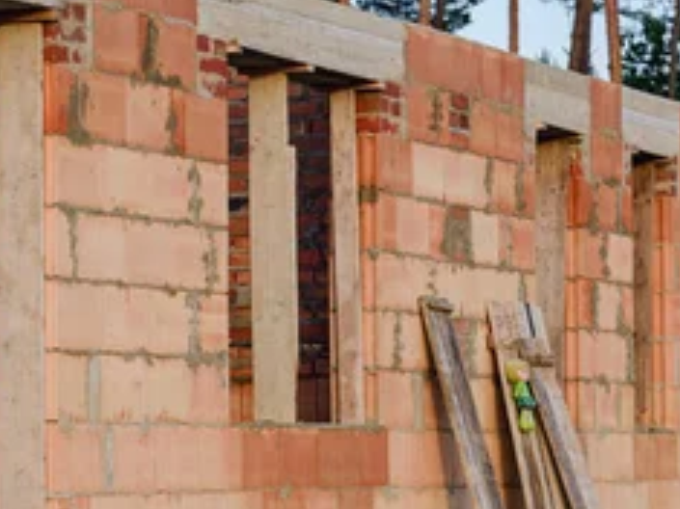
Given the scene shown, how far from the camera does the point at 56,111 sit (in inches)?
407

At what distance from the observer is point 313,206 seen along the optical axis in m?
13.6

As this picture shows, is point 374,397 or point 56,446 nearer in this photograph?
point 56,446

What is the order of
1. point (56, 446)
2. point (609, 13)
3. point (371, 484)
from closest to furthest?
point (56, 446), point (371, 484), point (609, 13)

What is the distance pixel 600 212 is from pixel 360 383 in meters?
3.00

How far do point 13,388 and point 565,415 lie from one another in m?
3.90

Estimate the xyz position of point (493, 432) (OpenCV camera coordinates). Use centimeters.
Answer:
(73, 85, 1360)

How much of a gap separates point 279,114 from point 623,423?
12.4 feet

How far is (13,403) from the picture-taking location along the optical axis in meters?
10.2

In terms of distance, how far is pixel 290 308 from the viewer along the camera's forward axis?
11904mm

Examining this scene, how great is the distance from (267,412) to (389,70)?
6.00 ft

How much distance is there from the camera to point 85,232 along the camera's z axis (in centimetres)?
1045

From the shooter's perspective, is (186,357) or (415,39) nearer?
(186,357)

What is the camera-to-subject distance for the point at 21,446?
1019 centimetres

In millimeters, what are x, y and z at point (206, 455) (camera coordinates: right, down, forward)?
(-521, 789, 11181)

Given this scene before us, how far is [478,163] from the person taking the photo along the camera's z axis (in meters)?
13.6

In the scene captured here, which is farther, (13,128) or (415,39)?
(415,39)

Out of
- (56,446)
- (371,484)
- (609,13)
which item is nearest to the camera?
(56,446)

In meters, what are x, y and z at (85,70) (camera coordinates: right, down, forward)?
(-0.94, -0.68, 10.52)

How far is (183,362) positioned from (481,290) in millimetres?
2793

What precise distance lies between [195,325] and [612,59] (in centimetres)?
2613

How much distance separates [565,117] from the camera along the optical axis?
14.7 metres

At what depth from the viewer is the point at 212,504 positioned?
11208 mm
